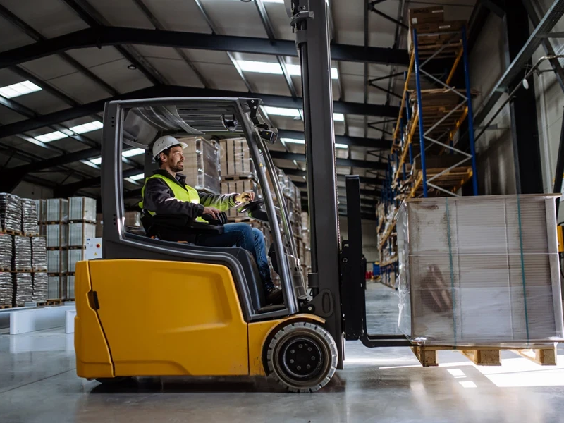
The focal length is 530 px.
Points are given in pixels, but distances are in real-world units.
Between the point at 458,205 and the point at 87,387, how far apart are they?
2.62 m

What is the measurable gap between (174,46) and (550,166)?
282 inches

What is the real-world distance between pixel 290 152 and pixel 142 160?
6010mm

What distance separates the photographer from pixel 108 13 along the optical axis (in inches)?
408

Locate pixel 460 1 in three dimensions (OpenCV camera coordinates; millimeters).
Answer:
(3211, -3768, 9544)

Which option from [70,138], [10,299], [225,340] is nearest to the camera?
[225,340]

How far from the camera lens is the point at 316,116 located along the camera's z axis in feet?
10.9

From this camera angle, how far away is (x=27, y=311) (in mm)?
7950

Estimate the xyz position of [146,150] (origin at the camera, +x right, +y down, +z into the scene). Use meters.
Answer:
(-0.95, -0.43, 3.70)

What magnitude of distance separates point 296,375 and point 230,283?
648 millimetres

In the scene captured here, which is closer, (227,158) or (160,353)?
(160,353)

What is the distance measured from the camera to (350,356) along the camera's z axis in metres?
4.50

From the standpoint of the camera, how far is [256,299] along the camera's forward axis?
10.4 ft

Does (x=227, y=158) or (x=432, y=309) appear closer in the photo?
(x=432, y=309)

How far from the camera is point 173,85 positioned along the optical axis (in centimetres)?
1416

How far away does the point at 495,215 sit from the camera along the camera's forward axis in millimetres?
3114

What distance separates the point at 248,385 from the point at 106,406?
87cm

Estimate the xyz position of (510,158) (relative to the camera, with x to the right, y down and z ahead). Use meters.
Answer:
(3.80, -0.87, 8.83)

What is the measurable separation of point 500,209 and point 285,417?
1.71m

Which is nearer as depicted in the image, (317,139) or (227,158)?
(317,139)

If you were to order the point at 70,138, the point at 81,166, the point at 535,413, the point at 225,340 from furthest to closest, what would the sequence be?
the point at 81,166, the point at 70,138, the point at 225,340, the point at 535,413

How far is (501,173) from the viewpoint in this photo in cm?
934

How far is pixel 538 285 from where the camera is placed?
306 centimetres
